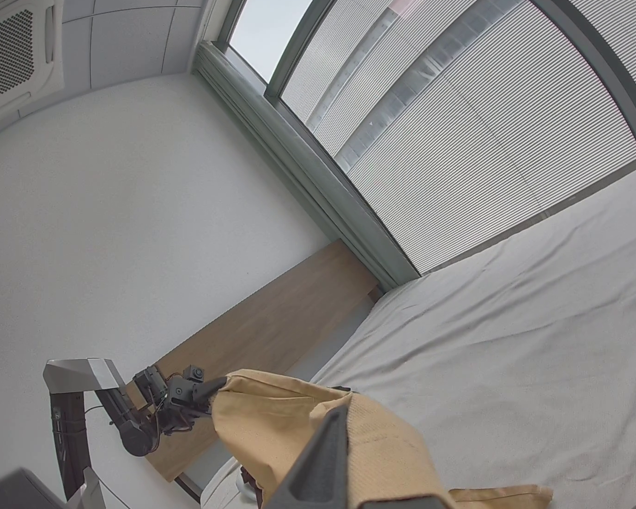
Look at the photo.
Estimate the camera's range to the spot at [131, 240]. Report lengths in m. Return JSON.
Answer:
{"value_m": 1.087}
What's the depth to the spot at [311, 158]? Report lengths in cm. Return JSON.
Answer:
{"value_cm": 143.1}
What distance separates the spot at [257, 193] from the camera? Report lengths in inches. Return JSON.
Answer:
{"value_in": 61.2}
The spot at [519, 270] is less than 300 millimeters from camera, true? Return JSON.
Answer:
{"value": false}
